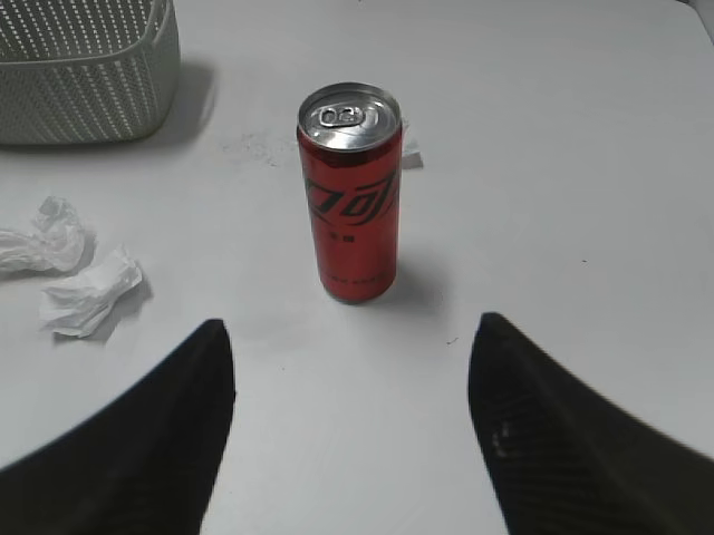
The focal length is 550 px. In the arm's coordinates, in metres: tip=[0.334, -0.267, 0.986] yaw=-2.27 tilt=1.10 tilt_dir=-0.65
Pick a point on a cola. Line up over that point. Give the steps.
Cola: pixel (348, 193)
Going straight down, the gripper lands: below the image
Error right in the image: about -0.008 m
Error up in the image: about 0.146 m
Image right, in the arm's axes = (cos(yaw), sin(yaw)) = (cos(-2.27), sin(-2.27)) = (-0.644, -0.765)
Image up, in the arm's axes = (-sin(yaw), cos(yaw)) = (0.765, -0.644)
Move = error right * image right + error up * image up = -0.008 * (-0.644, -0.765) + 0.146 * (0.765, -0.644) = (0.117, -0.088) m
Target = tip + move = (0.334, -0.267) + (0.117, -0.088) = (0.451, -0.355) m
Distance to move = sqrt(0.117^2 + (-0.088)^2) = 0.146 m
Already lined up (within 0.02 m)? 0.146 >= 0.02, so no
